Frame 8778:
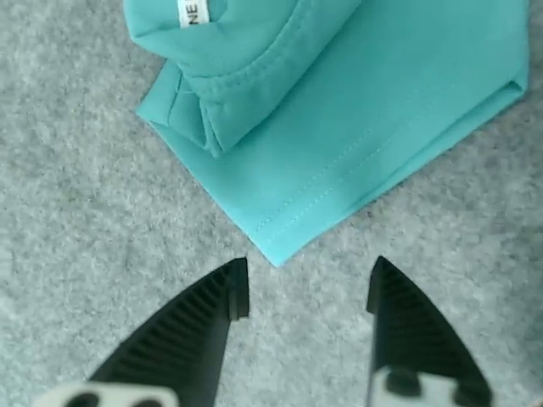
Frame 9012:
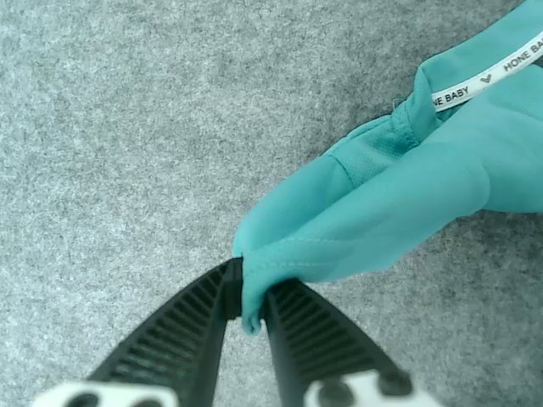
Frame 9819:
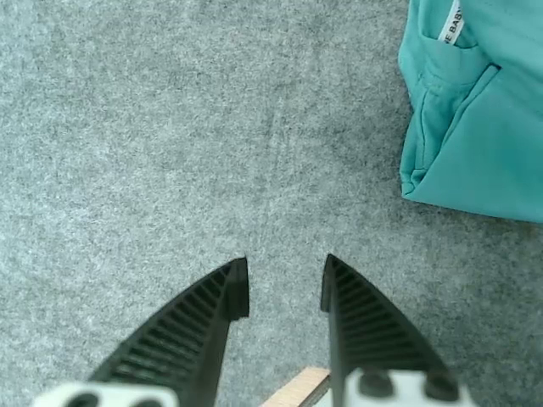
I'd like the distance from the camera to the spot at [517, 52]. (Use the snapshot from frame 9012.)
7.0 inches
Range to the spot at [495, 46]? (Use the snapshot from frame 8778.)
4.9 inches
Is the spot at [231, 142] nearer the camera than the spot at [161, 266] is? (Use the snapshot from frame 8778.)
Yes
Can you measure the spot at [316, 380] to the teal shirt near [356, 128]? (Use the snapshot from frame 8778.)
4.6 inches
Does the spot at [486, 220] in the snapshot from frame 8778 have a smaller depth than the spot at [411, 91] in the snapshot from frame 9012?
Yes
